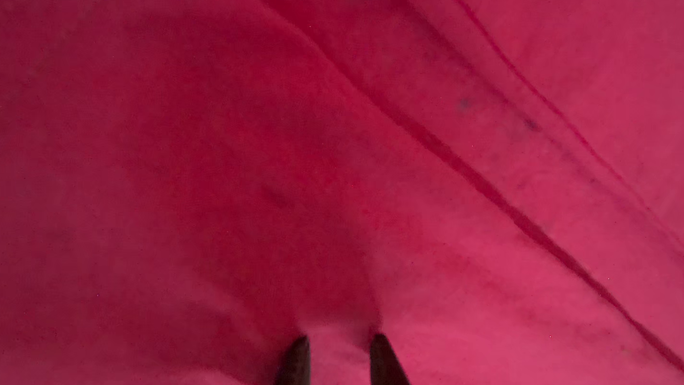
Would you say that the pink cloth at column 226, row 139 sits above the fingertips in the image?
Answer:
Yes
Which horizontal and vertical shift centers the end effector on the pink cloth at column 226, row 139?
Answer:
Left: 2.6cm and up: 6.0cm
